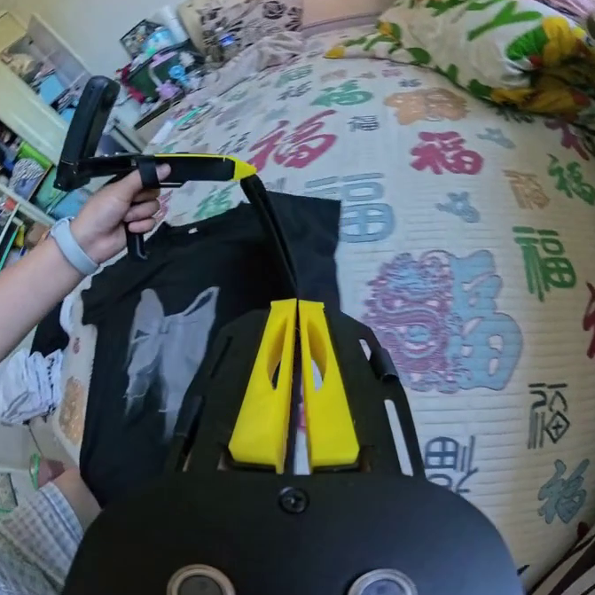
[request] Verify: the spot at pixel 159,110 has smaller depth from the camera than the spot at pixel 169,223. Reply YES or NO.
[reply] NO
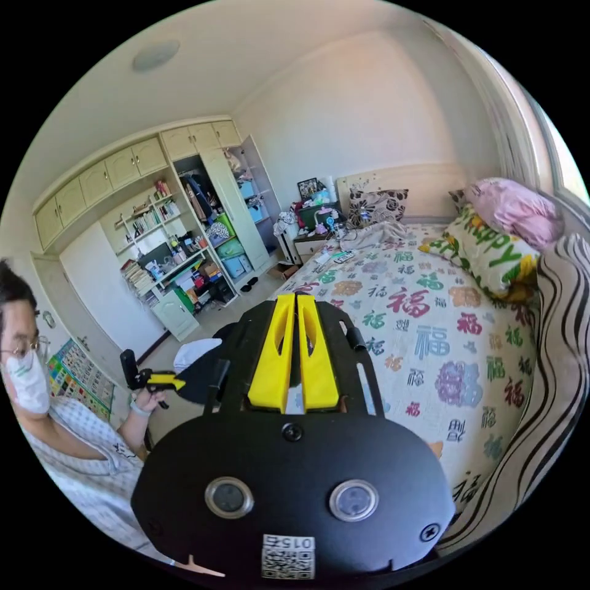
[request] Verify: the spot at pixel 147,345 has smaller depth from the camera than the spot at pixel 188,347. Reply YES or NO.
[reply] NO
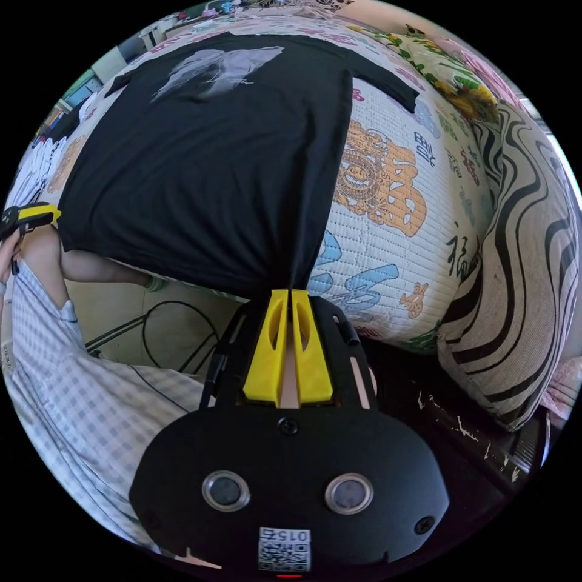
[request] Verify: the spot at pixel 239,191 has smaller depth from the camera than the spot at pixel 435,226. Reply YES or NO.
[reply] YES
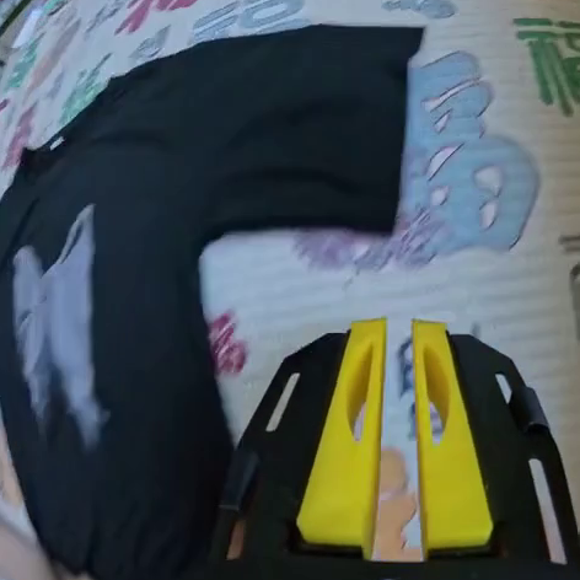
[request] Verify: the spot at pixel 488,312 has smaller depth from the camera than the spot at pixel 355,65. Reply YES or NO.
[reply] YES
